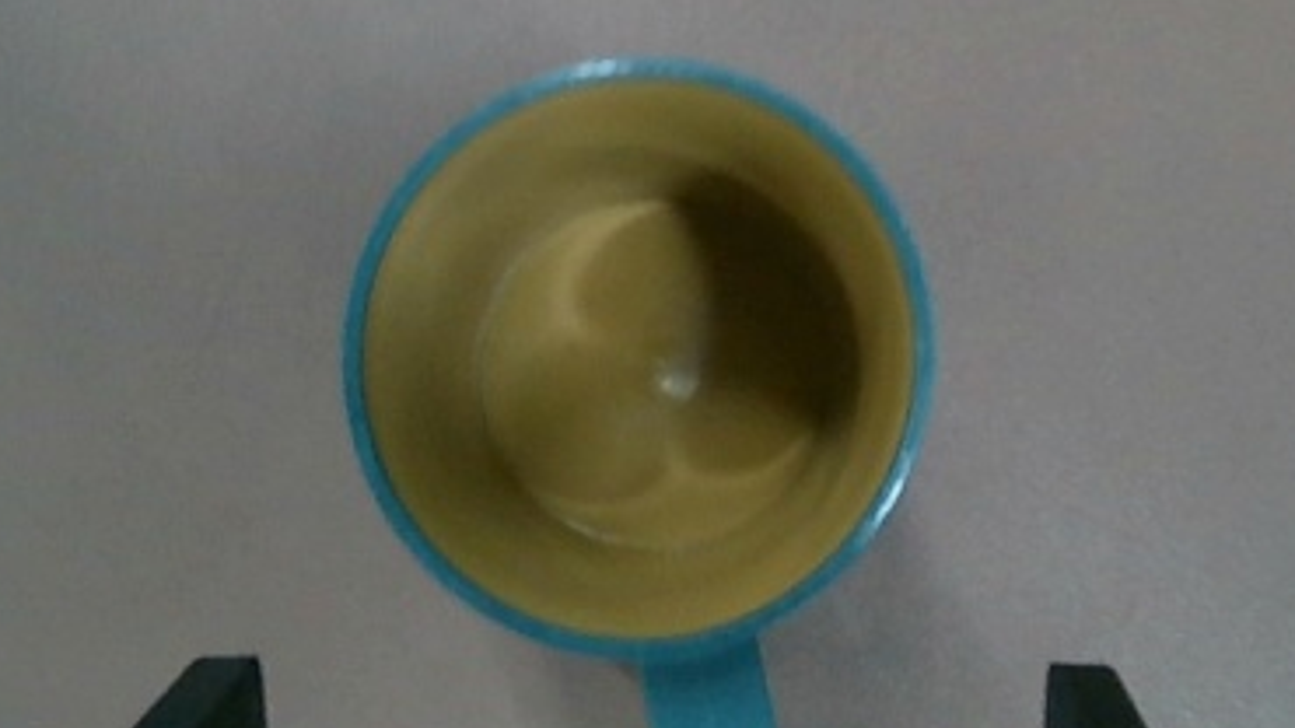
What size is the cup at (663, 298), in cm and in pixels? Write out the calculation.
Physical span ≈ 8.5 cm
Endpoints: (519, 632), (755, 86)
Span in pixels = sqrt((755 - 519)^2 + (632 - 86)^2) = 595 px
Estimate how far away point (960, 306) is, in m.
0.287
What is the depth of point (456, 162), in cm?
20.5
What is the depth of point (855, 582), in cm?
27.7
